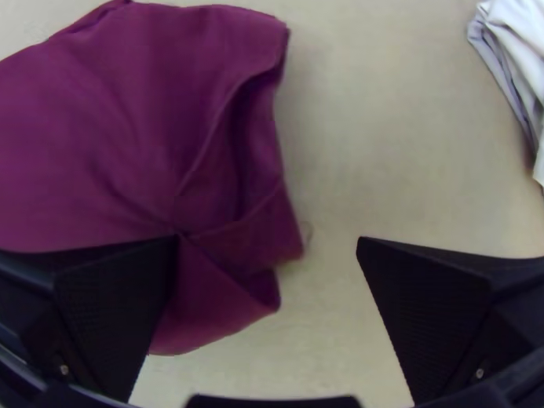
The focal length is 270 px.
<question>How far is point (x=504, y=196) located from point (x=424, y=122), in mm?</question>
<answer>108 mm</answer>
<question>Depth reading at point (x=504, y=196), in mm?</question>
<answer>165 mm</answer>
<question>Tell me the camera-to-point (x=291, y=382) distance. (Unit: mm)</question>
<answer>135 mm</answer>
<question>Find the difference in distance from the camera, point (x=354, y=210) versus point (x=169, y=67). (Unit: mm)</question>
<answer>33 mm</answer>
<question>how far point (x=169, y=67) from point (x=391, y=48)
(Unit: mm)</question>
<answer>145 mm</answer>
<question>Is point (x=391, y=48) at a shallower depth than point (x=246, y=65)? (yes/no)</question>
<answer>no</answer>
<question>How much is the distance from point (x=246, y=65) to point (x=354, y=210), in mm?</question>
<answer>95 mm</answer>
